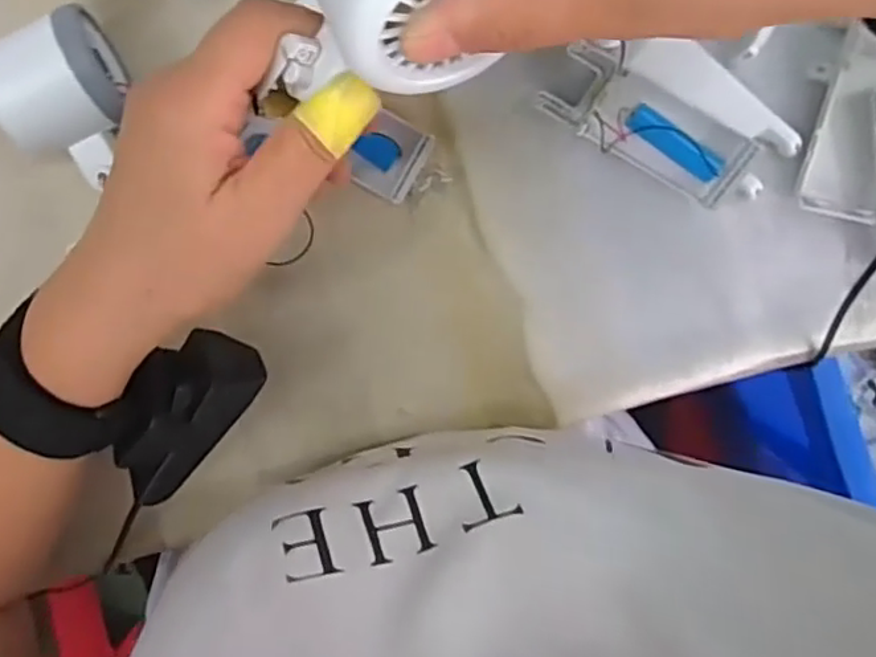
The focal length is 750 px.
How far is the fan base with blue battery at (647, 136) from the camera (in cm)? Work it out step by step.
Edge pixels: (568, 50), (746, 180)
Actual size: about 10.9 cm
Size in pixels = sqrt((746 - 568)^2 + (180 - 50)^2) = 220 px
Distance = focal length * actual size / size in pixels = 750 * 10.9 / 220 = 37.2 cm
